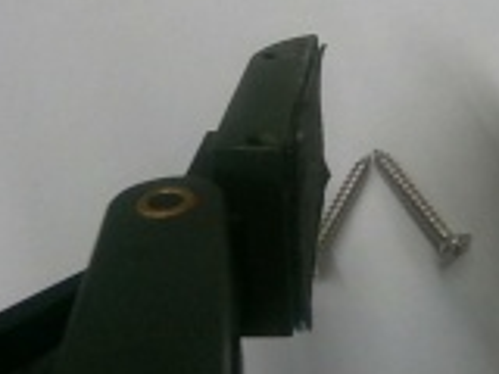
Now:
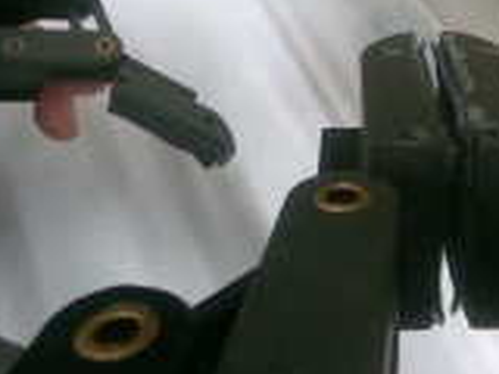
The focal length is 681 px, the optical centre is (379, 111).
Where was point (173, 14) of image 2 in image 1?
out of view
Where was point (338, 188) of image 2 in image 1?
on the gripper
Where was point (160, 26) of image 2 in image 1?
out of view
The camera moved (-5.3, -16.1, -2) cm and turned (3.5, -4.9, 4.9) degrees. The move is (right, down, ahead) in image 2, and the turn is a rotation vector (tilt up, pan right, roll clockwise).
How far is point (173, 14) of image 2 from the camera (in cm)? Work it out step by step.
Match in image 1: out of view, so can't triangulate
Estimated depth ≈ 31.3 cm
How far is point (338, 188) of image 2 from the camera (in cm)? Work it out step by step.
Match in image 1: it moves with the camera, so can't triangulate
Estimated depth ≈ 7.8 cm
